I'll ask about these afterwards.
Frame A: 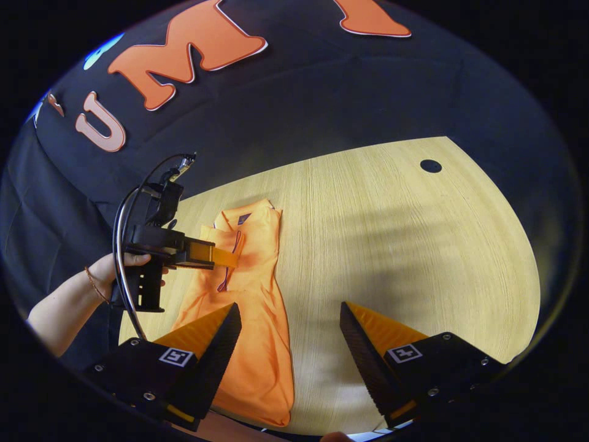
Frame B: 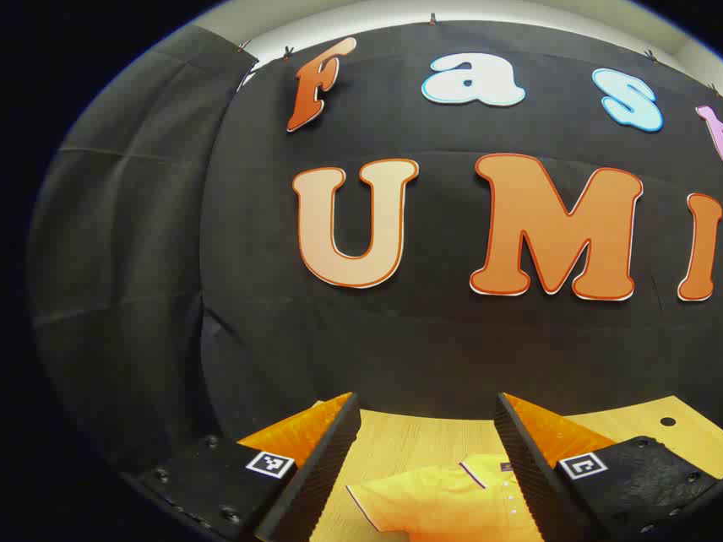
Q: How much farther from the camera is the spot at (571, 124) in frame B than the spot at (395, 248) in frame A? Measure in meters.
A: 0.046 m
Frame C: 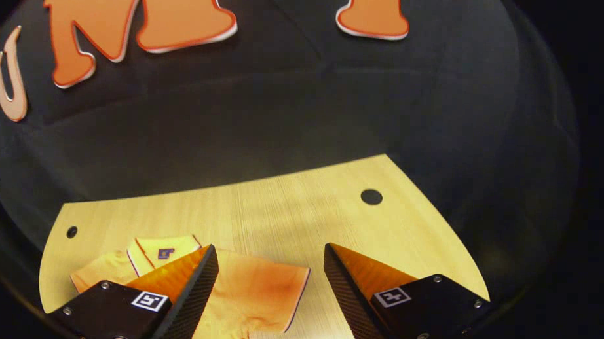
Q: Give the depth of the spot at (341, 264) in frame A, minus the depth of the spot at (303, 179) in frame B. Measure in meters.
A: -0.341 m
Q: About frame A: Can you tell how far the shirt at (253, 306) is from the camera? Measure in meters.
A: 0.319 m
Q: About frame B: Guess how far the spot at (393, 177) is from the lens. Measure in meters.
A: 0.555 m
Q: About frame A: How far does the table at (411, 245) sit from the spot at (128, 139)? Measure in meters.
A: 0.842 m
